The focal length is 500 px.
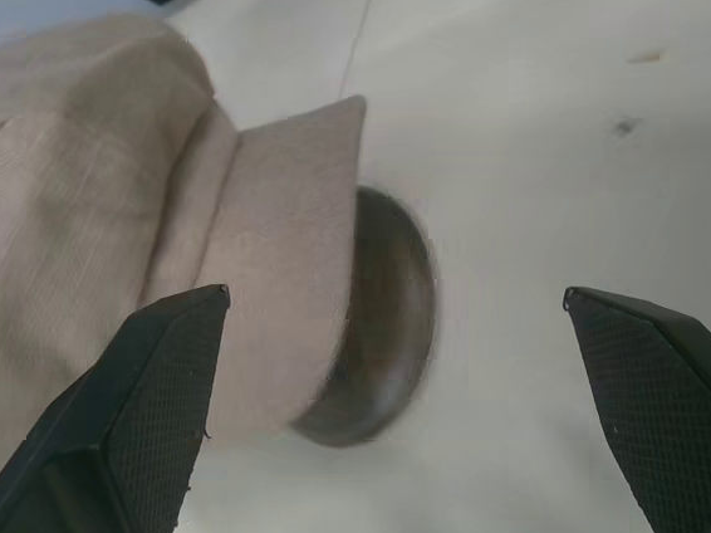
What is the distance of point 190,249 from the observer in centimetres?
17.2

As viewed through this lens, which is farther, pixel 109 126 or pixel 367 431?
pixel 367 431

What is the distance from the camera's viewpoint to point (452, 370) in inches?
9.68

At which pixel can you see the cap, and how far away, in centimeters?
(72,208), 13.1 centimeters

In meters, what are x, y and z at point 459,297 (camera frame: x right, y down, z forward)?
(0.052, 0.015, 0.250)

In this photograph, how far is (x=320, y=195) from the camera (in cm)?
17.4

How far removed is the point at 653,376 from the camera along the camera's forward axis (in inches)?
3.02

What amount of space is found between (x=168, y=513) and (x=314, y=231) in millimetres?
109

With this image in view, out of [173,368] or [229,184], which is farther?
[229,184]

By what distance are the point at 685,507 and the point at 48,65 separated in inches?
7.27

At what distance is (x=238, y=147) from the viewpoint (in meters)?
0.205

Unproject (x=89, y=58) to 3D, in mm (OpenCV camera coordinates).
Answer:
(-81, -63, 148)

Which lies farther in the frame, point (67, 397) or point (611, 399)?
point (611, 399)

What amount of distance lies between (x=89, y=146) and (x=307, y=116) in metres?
0.093

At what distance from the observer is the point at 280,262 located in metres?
0.170

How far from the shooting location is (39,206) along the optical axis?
123 mm

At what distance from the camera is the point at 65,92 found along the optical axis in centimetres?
13.0

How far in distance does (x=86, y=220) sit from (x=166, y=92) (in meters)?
0.062
